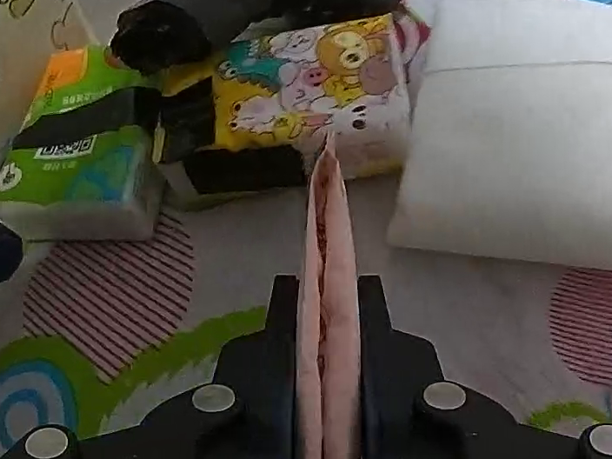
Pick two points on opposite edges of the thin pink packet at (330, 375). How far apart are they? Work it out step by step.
Physical size ≈ 1.0 cm
Edges: (297, 375), (359, 375)
Size in pixels = 359 - 297 = 62 px
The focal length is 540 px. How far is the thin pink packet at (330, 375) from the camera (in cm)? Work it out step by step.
Distance = focal length · physical size / size in pixels = 540 · 1.0 / 62 = 8.7 cm
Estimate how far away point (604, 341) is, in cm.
11.8
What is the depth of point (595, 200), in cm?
11.9
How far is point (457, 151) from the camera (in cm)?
13.5
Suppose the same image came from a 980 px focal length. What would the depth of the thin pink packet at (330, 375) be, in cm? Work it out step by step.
Distance = focal length · physical size / size in pixels = 980 · 1.0 / 62 = 15.8 cm
